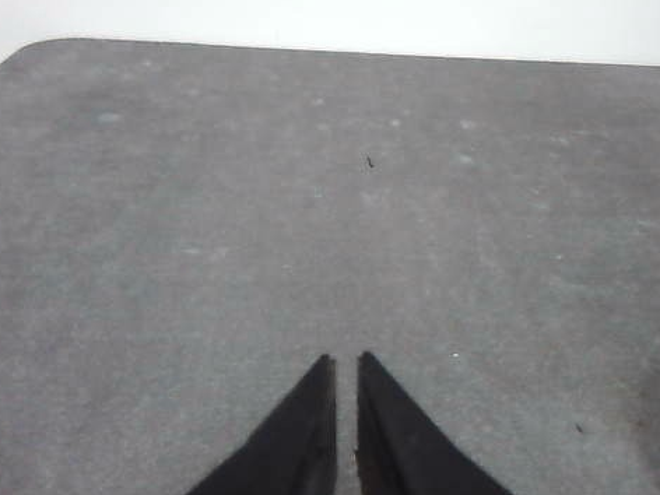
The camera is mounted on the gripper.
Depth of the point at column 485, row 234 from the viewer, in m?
roughly 0.409 meters
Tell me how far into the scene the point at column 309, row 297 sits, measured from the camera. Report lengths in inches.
roughly 13.6 inches
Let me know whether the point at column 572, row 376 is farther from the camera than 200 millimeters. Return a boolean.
true
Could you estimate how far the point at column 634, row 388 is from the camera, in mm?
roughly 300 millimeters
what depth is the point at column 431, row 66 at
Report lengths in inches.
roughly 27.5 inches
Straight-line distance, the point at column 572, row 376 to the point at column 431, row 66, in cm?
roughly 47.4 centimeters
